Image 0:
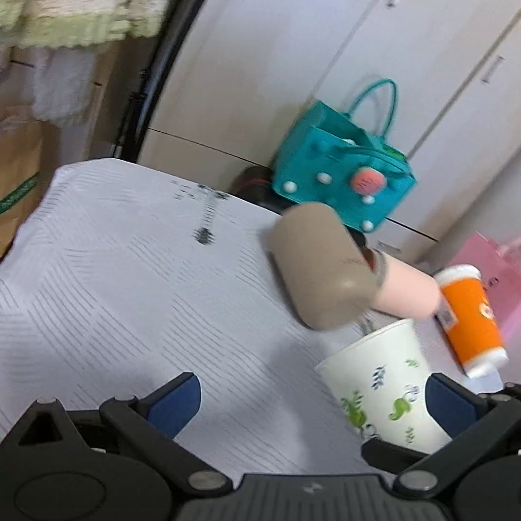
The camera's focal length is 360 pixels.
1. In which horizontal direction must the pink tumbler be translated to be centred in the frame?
Left
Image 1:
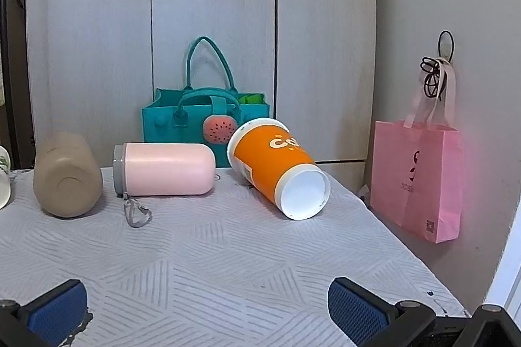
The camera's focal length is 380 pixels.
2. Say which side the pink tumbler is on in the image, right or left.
Left
